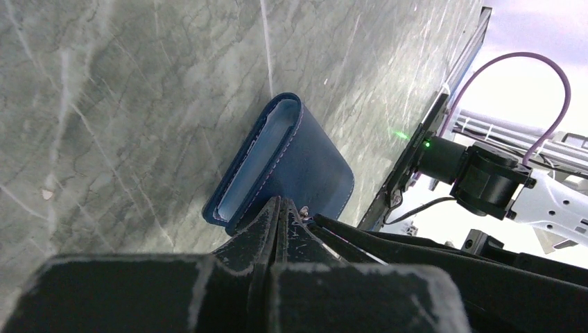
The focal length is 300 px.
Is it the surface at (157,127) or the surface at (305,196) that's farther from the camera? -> I think the surface at (305,196).
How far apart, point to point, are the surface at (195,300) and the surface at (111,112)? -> ~8.3 cm
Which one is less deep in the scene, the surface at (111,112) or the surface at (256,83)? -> The surface at (111,112), it seems.
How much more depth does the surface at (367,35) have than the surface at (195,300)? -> That's about 17.2 cm.
